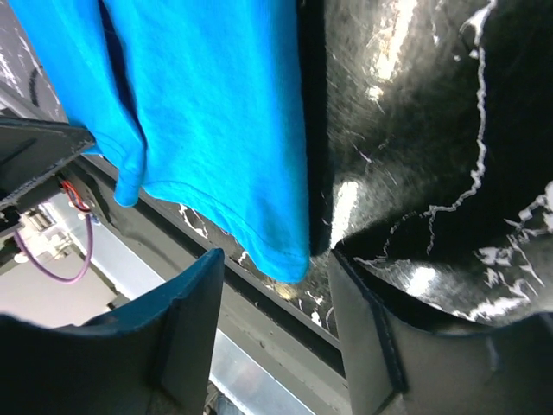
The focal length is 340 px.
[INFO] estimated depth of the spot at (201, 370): 107 mm.
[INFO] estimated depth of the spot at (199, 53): 116 mm.
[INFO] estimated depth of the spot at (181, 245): 285 mm.
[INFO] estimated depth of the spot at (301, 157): 116 mm.
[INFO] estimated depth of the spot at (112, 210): 365 mm.
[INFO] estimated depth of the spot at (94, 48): 144 mm.
